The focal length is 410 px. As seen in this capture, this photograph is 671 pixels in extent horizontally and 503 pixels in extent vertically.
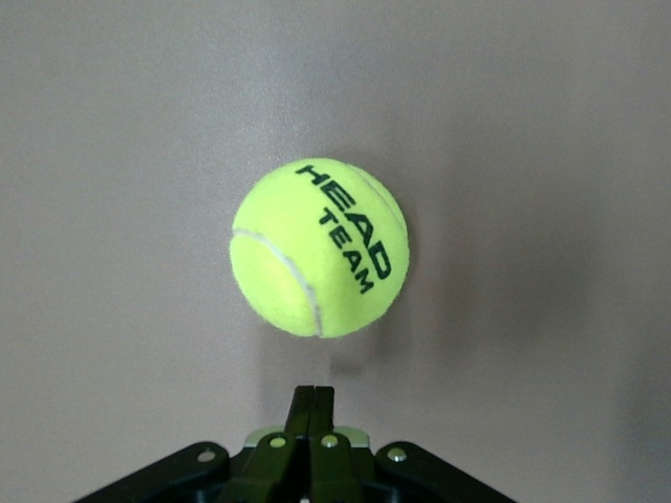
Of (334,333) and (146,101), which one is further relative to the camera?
(146,101)

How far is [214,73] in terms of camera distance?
0.543 ft

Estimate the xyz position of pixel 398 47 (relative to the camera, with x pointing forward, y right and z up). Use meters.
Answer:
(0.160, 0.024, 0.083)

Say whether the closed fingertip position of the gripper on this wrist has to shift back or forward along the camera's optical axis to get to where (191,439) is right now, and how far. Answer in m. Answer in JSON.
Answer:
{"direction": "forward", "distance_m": 0.030}

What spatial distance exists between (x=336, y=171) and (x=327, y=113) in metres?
0.05

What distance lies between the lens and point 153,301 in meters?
0.18

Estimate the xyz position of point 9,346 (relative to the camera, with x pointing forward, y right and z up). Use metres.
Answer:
(0.191, -0.155, -0.043)

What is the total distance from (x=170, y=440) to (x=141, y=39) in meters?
0.18

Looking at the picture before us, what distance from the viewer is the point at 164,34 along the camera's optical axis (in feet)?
0.54

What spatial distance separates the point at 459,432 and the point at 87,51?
0.760 feet

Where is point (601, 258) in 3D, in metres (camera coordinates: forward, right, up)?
(0.170, 0.111, -0.001)

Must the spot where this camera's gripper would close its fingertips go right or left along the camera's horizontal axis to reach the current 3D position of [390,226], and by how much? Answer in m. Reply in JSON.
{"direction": "right", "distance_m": 0.027}

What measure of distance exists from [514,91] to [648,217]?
76 mm

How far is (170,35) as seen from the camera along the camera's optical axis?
164 millimetres

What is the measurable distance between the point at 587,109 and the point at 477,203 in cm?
5.6

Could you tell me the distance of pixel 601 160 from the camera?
163 mm

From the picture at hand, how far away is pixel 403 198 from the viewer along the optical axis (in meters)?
0.17

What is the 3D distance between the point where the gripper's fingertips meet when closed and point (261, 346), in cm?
3.8

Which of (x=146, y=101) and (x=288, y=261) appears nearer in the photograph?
(x=288, y=261)

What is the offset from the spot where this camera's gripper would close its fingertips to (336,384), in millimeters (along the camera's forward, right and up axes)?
(22, 9, 4)

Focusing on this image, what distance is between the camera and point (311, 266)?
0.364 ft

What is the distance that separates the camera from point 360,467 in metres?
0.11

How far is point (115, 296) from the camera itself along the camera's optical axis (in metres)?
0.18

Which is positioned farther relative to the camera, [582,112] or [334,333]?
[582,112]
